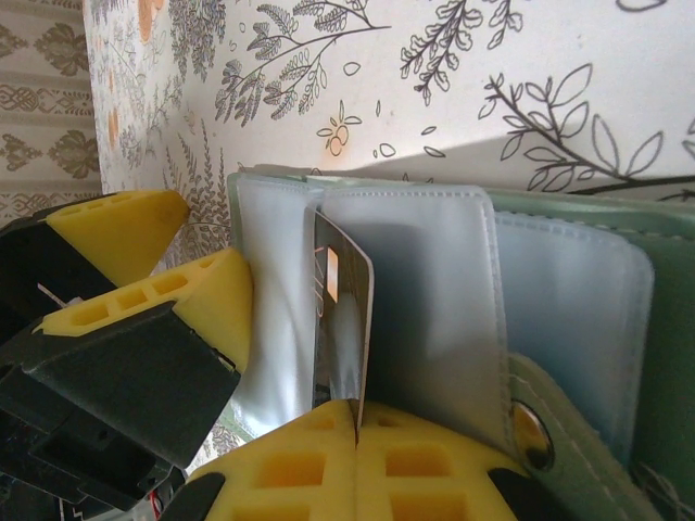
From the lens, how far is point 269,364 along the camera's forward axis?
0.150 metres

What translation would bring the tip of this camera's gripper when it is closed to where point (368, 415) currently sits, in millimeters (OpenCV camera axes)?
(2, -5, -11)

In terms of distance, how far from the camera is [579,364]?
0.061 meters

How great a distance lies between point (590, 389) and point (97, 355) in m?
0.112

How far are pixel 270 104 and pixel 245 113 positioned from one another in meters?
0.020

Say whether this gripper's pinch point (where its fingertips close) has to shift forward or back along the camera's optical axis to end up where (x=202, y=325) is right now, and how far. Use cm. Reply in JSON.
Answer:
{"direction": "forward", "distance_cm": 3.3}

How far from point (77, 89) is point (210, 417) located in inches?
25.23

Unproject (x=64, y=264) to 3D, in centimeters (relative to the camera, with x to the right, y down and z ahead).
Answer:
(-13.9, 0.2, 20.4)

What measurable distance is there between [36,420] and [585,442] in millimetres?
127

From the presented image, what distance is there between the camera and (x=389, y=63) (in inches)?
3.52

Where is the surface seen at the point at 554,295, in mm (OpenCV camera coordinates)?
(30, 5, 63)

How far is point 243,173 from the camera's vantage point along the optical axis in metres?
0.155

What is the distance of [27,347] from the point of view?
0.110m

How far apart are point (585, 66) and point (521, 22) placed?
0.53 inches

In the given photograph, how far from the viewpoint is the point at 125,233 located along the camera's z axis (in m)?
0.214

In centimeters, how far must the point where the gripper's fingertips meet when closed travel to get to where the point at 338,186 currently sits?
5.5

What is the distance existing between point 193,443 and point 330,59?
0.122 meters

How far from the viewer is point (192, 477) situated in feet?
0.207

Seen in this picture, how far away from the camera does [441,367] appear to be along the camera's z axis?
0.082 metres

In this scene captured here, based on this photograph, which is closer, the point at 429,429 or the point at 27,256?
the point at 429,429

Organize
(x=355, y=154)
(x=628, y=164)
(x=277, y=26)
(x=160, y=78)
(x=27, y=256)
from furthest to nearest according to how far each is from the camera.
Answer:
(x=160, y=78)
(x=27, y=256)
(x=277, y=26)
(x=355, y=154)
(x=628, y=164)

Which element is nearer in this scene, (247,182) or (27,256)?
(247,182)

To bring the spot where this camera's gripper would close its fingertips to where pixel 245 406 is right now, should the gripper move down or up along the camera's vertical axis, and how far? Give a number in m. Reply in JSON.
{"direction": "down", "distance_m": 0.022}

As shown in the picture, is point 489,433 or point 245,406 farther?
point 245,406

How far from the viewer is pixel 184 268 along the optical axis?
0.456 ft

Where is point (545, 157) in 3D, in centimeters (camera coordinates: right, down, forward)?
(3.0, -1.6, 6.4)

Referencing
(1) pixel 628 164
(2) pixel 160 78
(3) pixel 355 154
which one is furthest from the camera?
(2) pixel 160 78
